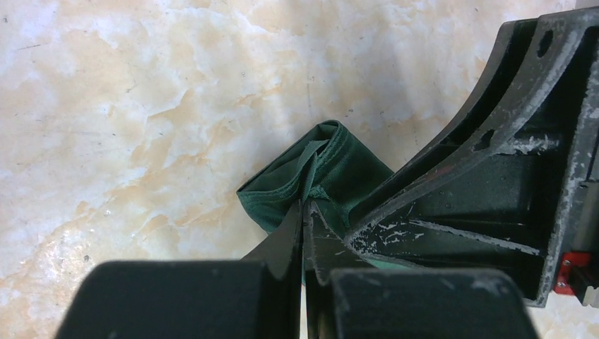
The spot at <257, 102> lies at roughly 18.1cm from the camera.
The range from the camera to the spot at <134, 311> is 3.0cm.
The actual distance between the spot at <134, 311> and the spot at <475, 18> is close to 27.7cm.
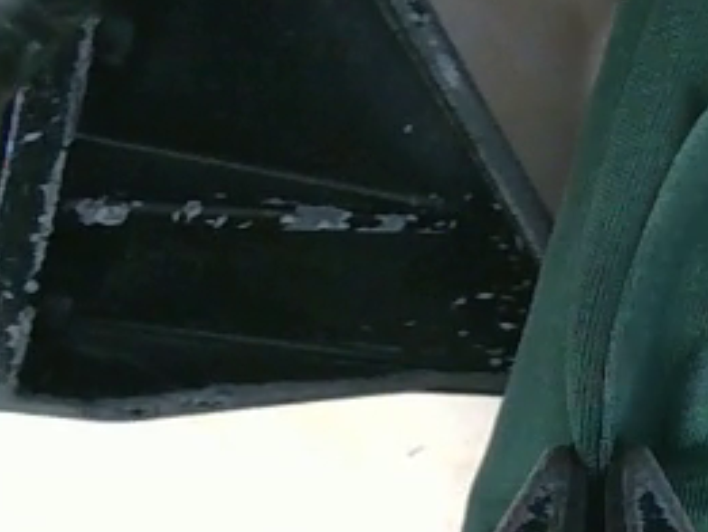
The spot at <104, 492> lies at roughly 21.7cm from the camera.
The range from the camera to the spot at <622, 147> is 13.9cm.
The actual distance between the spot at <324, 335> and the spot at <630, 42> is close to 5.2cm.
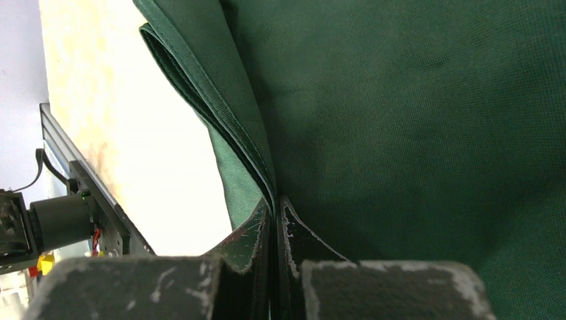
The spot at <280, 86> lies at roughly 14.2cm from the camera.
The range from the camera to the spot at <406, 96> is 10.4cm.
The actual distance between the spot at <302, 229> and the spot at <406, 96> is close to 6.1cm.
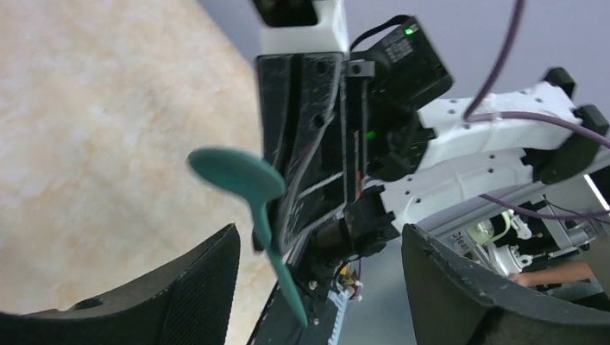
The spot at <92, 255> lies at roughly 35.3cm from the camera.
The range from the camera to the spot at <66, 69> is 43.7cm.
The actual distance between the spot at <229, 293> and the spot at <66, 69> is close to 42.4cm.
